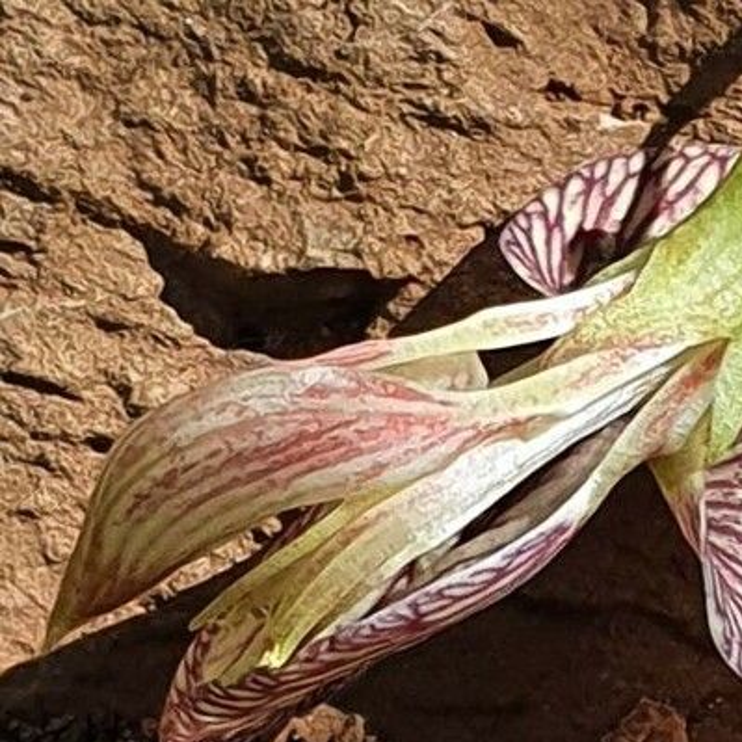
<question>Tell me the distance from the viewpoint to the purple veined petal at (294, 452).
a. 0.24 metres b. 0.12 metres</question>
<answer>b.</answer>
<question>Tell me the distance from the viewpoint to the small dried leaf fragment.
a. 0.13 metres b. 0.34 metres c. 0.08 metres d. 0.21 metres</question>
<answer>a.</answer>
<question>Tell me the distance from the viewpoint to the spot at pixel (272, 413).
a. 0.11 metres b. 0.03 metres c. 0.06 metres</question>
<answer>a.</answer>
